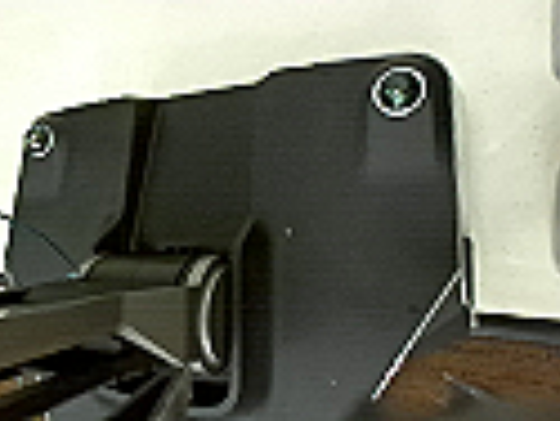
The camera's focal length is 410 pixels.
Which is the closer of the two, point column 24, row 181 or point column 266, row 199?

point column 266, row 199

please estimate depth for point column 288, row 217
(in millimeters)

approximately 464 millimetres

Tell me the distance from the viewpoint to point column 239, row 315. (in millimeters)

approximately 431 millimetres

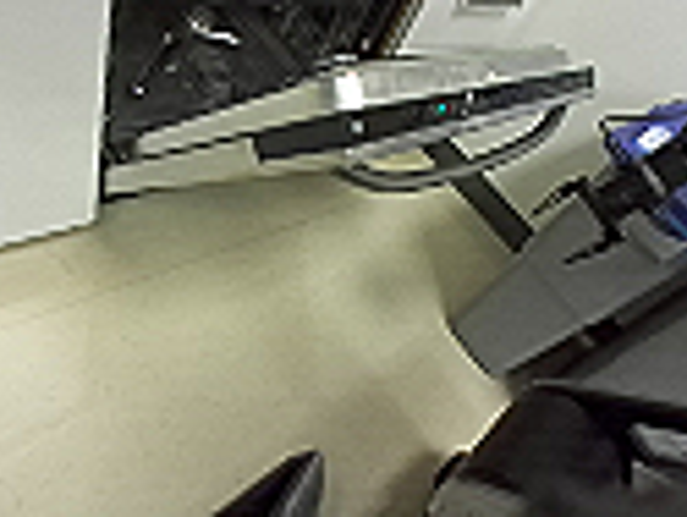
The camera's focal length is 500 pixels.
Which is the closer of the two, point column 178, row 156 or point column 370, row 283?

point column 178, row 156

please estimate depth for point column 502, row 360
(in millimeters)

approximately 1240 millimetres

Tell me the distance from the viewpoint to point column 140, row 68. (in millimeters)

approximately 962 millimetres

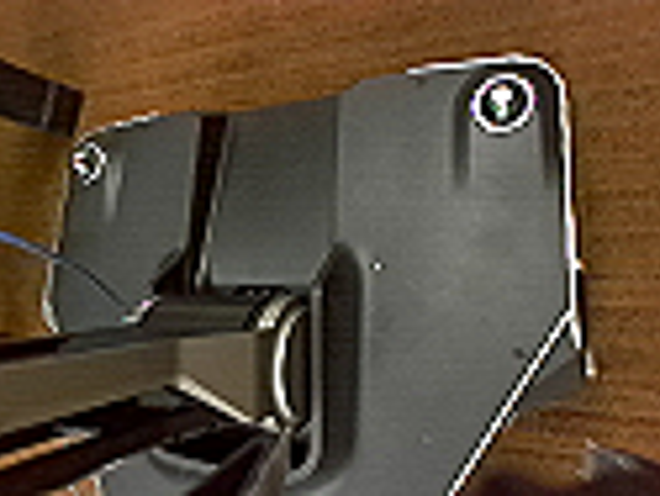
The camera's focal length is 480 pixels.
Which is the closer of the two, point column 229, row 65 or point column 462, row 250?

point column 462, row 250

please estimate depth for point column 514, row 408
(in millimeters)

approximately 402 millimetres

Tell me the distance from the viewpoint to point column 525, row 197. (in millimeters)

approximately 423 millimetres

